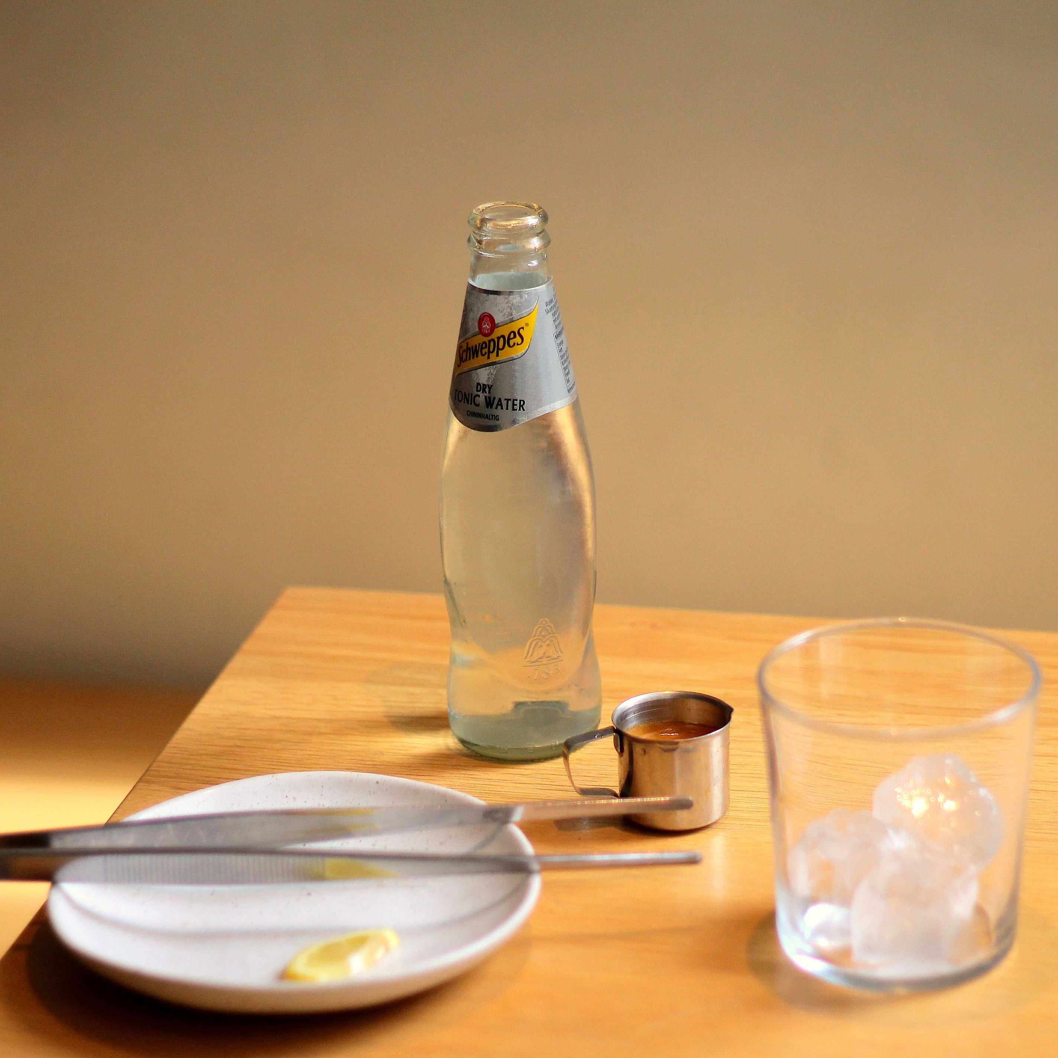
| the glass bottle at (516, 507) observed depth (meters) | 0.65 |
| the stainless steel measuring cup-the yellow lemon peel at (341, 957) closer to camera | yellow lemon peel |
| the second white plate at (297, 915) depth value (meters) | 0.54 |
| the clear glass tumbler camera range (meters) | 0.51 |
